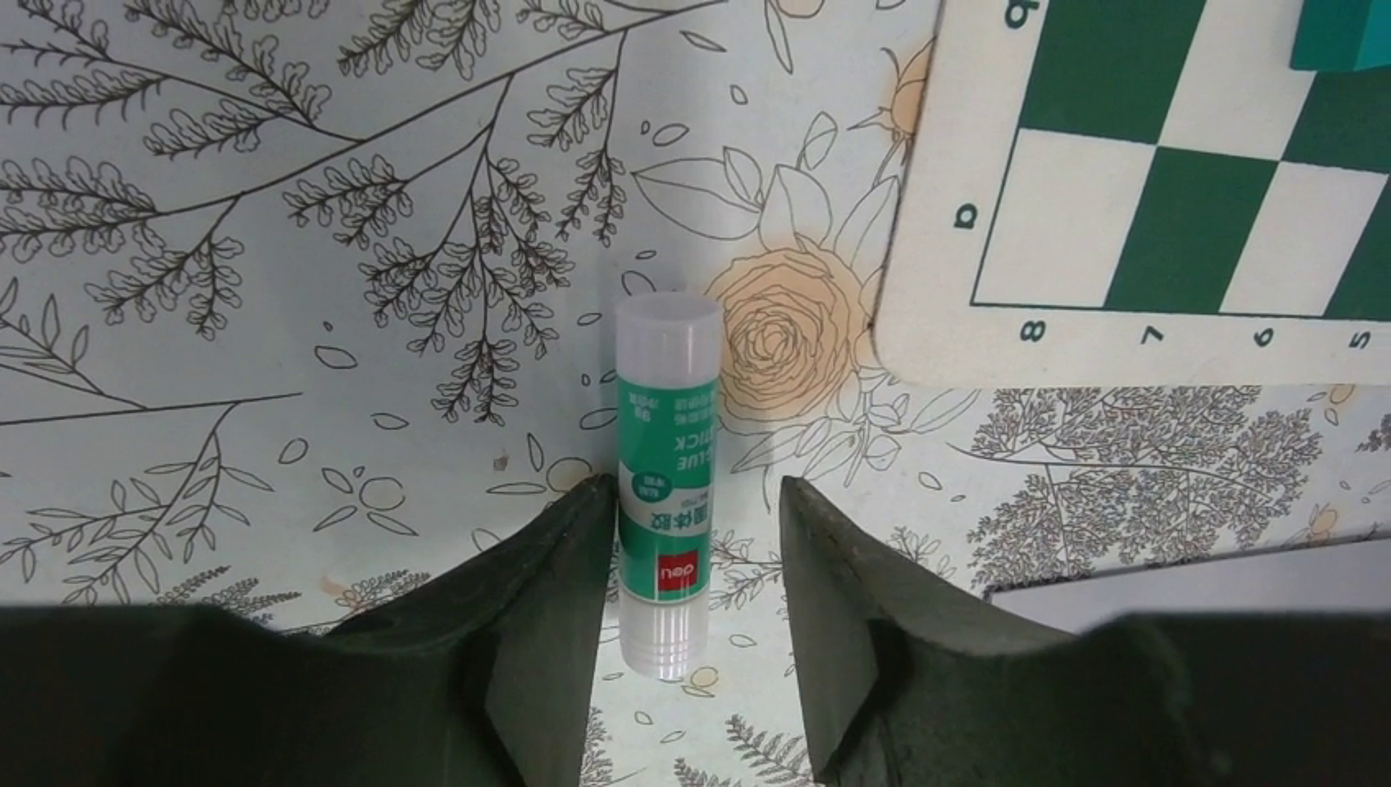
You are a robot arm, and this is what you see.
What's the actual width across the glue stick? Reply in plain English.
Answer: Around 0.017 m, I'd say.
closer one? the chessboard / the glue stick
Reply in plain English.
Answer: The glue stick is nearer the lens.
